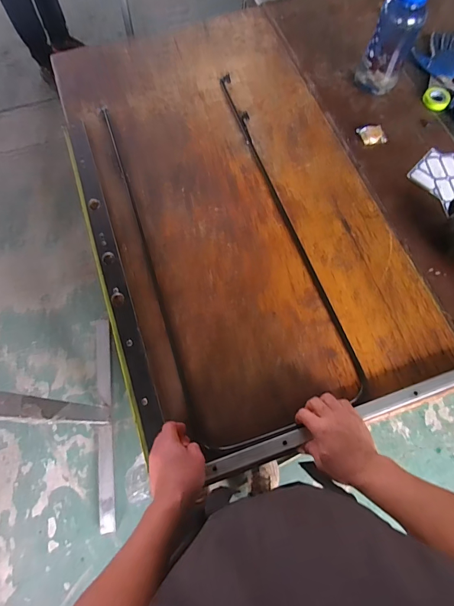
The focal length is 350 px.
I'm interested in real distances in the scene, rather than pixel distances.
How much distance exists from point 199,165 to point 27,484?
4.259 ft

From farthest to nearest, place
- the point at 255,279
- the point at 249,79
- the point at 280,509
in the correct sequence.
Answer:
the point at 249,79, the point at 255,279, the point at 280,509

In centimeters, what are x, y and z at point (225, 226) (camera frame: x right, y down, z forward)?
(-0.3, -17.7, 81.6)

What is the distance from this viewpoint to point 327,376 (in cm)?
68.3

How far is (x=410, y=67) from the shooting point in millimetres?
1017

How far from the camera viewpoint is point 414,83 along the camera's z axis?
988 mm

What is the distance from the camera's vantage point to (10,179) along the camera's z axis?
195.4 centimetres

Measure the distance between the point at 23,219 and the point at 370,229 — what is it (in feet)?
5.843

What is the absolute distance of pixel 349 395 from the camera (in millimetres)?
674

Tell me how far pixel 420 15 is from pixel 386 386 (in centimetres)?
83.9

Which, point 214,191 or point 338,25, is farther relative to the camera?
point 338,25

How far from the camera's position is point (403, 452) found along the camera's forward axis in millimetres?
1344

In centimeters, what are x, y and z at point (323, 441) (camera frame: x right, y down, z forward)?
(15.2, 21.9, 55.7)

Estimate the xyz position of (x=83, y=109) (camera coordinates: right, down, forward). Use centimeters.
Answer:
(-38.5, -51.6, 93.9)

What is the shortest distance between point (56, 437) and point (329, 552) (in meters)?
1.337

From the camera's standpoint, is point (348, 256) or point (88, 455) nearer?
point (348, 256)

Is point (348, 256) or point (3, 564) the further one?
point (3, 564)

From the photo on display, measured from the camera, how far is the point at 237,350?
709 millimetres

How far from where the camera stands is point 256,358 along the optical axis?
2.295 feet

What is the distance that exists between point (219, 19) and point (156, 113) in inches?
17.02

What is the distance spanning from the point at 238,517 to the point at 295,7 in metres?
1.373

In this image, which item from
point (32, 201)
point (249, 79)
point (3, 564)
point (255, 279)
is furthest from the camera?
point (32, 201)

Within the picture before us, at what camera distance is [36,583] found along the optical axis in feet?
3.977
